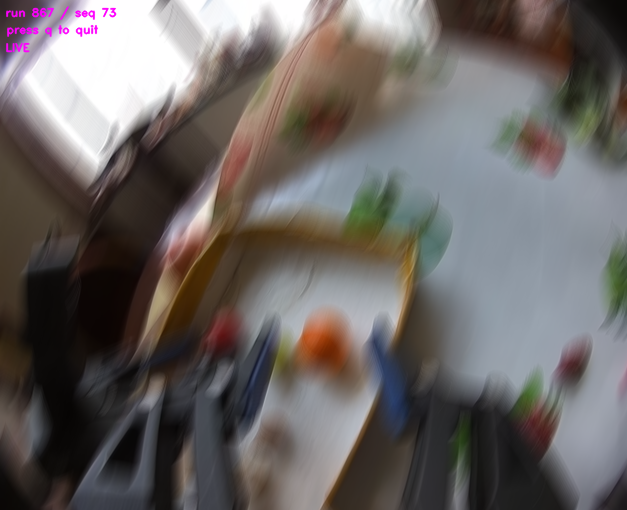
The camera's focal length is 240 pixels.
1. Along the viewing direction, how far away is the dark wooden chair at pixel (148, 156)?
roughly 743 millimetres
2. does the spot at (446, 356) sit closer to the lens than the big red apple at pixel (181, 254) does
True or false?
true
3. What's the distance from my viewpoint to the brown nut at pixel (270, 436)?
roughly 136 millimetres
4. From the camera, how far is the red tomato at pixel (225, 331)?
roughly 189 millimetres
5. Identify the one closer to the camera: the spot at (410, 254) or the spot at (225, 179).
the spot at (410, 254)
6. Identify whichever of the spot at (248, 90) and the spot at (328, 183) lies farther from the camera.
the spot at (248, 90)
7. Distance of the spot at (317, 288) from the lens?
roughly 202 millimetres
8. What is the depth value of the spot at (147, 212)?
roughly 839 millimetres
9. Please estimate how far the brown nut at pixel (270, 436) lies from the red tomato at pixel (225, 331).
roughly 94 millimetres
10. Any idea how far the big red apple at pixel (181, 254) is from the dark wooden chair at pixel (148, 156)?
roughly 918 millimetres
